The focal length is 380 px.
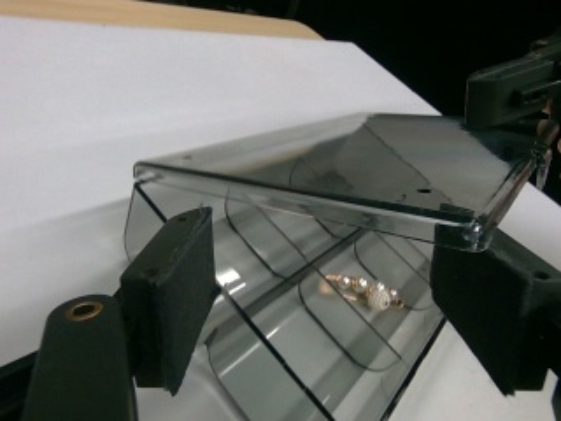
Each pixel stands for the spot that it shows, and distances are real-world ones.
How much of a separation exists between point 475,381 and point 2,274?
0.242 meters

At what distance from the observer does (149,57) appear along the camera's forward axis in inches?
12.05

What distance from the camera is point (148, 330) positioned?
0.071 m

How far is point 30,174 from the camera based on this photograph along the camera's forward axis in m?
0.186

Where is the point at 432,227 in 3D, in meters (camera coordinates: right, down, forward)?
(0.032, 0.004, 0.079)

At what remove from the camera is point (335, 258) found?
0.232m

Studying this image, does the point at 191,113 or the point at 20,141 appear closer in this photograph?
the point at 20,141

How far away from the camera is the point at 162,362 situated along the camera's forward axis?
0.072 m

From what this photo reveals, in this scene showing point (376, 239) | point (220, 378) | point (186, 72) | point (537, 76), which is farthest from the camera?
point (186, 72)

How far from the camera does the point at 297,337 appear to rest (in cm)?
18.4

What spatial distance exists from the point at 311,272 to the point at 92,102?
17.1 cm

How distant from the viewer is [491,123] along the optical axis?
0.186 metres

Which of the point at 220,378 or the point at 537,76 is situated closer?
the point at 220,378

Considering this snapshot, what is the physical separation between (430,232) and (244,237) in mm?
143

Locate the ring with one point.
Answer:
(367,292)

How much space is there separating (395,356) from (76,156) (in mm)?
202

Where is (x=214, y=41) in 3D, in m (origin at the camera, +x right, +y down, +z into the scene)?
(-0.065, -0.167, 0.378)

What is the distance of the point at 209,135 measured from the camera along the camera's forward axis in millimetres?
268
